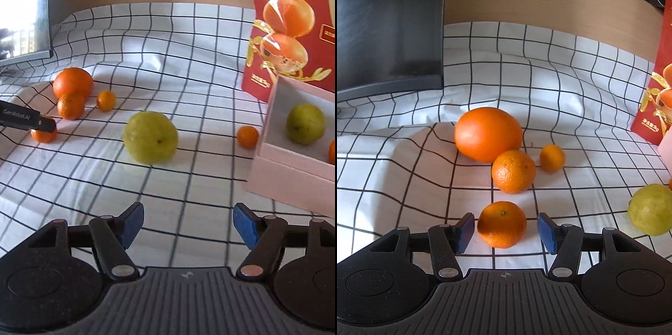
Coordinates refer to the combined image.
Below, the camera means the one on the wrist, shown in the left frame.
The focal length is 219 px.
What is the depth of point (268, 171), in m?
0.201
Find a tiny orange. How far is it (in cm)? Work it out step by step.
Pixel: (247, 137)
Edge pixels: (243, 148), (251, 125)
Apparent size = sqrt((251 - 243)**2 + (148 - 125)**2) = 24 px
Real size ~ 3.1 cm
Depth = focal length * real size / apparent size = 219 * 3.1 / 24 = 28.3 cm
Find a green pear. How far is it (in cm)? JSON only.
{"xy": [305, 124], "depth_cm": 25.5}
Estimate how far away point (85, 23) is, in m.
0.397
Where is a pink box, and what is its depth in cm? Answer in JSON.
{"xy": [328, 180], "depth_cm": 17.5}
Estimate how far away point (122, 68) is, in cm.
38.1
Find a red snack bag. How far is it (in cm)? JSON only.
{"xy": [328, 25], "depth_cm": 23.6}
